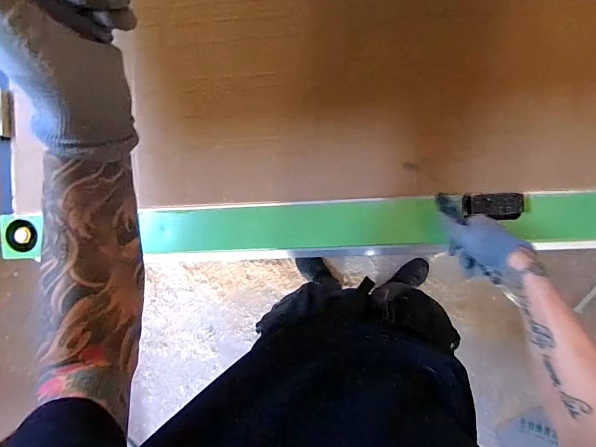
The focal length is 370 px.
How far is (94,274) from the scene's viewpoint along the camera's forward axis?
325 mm

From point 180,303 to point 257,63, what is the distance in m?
1.22

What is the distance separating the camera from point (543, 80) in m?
0.64

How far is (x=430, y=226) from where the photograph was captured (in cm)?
67.5

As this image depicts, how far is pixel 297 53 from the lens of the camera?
70.0 cm

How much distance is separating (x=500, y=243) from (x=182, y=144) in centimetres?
60.2

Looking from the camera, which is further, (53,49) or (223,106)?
(223,106)

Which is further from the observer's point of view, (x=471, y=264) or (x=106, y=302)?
(x=471, y=264)

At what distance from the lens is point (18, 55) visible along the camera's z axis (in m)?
0.24

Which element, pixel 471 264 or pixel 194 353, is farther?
pixel 194 353

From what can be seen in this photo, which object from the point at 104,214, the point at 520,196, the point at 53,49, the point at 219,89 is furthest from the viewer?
the point at 219,89

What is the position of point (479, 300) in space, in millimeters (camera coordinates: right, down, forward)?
(730, 308, 1413)

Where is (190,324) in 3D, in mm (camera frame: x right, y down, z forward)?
(-461, 439, 1644)

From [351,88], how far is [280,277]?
3.462 feet

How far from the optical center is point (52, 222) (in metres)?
0.30

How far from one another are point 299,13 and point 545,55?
17.98 inches

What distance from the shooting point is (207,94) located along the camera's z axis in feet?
2.39

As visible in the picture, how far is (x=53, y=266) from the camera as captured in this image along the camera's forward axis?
0.31 metres

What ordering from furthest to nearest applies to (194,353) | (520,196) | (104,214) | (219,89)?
1. (194,353)
2. (219,89)
3. (520,196)
4. (104,214)

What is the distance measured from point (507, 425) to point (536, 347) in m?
1.24

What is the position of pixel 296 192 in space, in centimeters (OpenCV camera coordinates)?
(-0.1, -6.4, 76.1)

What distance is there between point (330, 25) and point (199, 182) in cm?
39.3

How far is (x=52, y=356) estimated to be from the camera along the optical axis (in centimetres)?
32.1
